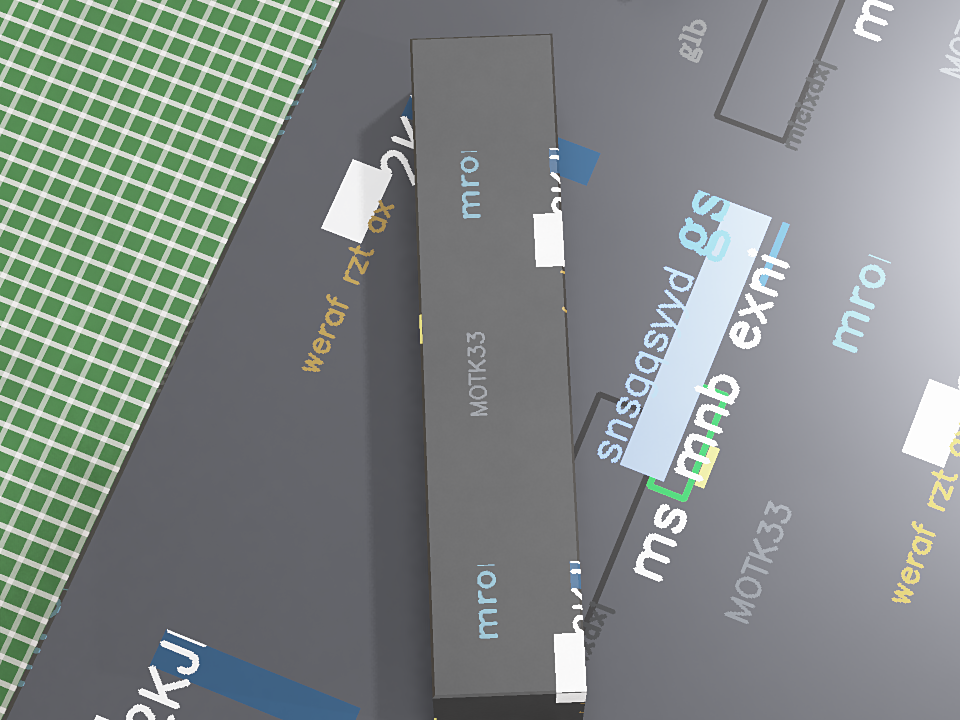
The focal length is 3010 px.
What distance is the box at (496, 382) from the camera at (cm)? 92.8
Range to point (439, 42) (cm)? 96.6
Identify the one closer to the camera: point (385, 49) or point (318, 21). point (385, 49)
How far does the camera sit from point (503, 562) (cm)? 90.9
Estimate how far from the lens point (426, 301) is. Give it in cm. 93.7
What's the depth of point (698, 289) in this frame (cm)? 98.1
distance from camera to point (516, 639) (cm)? 90.1
The box at (496, 382) from point (385, 49), distance (cm)? 14.3
